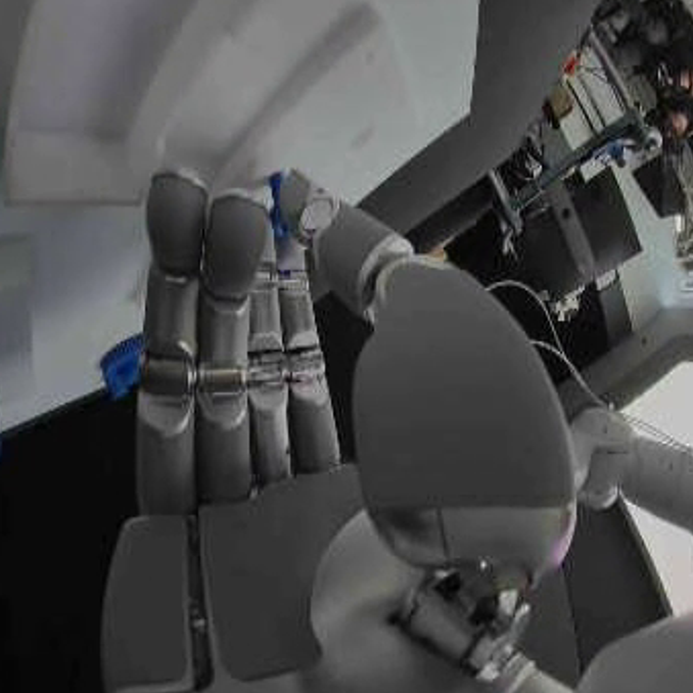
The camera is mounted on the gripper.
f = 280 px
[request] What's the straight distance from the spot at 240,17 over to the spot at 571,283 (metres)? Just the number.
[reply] 1.301
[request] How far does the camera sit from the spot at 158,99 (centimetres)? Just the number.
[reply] 5.4
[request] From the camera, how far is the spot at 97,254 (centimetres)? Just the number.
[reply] 8.9
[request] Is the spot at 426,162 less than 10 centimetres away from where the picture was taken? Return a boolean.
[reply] false
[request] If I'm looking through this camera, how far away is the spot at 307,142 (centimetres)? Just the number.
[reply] 11.4
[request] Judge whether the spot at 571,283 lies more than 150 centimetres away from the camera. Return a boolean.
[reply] false
